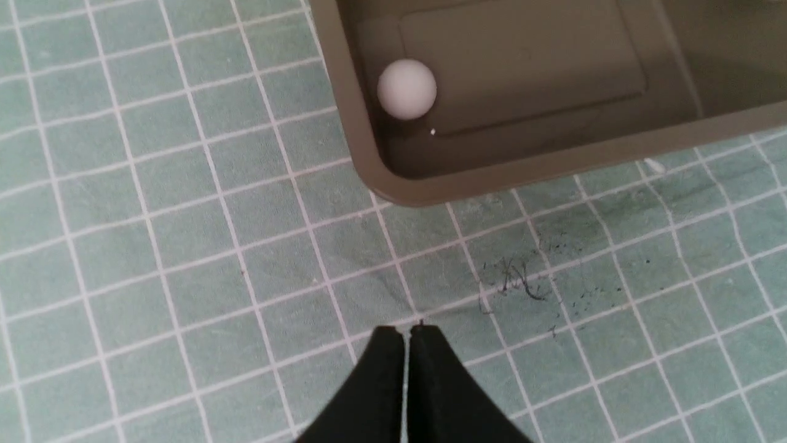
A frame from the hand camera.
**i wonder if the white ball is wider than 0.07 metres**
no

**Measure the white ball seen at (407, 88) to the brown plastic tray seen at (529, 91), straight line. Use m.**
0.105 metres

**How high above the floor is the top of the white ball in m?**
0.046 metres

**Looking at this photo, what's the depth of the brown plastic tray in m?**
0.407 metres

